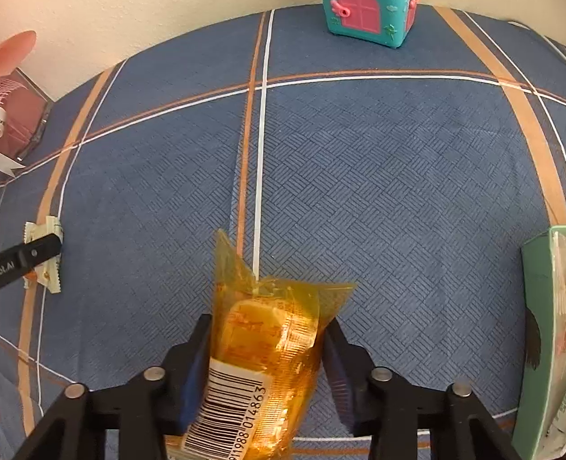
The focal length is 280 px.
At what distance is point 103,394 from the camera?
6.0 centimetres

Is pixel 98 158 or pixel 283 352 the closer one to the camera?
pixel 283 352

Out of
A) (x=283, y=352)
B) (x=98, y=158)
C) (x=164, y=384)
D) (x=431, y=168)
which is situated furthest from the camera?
(x=98, y=158)

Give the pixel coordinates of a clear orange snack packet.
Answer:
[259, 363]

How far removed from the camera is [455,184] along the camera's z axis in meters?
0.14

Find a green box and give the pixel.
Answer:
[538,336]

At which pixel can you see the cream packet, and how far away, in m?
(45, 230), 0.177 m

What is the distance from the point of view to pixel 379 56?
18.2 centimetres

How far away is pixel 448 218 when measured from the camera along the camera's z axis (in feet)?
0.43

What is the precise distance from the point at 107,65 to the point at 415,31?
0.39 m

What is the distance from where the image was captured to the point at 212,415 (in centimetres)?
8.0

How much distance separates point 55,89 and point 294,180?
446mm

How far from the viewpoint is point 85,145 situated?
0.22m

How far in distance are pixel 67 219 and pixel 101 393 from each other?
199 millimetres

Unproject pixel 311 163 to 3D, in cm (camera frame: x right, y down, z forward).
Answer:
(1.7, -3.8, 15.7)

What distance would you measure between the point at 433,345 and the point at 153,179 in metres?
0.20

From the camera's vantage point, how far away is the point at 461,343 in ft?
0.36

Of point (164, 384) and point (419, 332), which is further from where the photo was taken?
point (419, 332)

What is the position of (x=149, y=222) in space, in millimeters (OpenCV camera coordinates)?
(-88, -6, 168)

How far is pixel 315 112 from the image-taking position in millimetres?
170
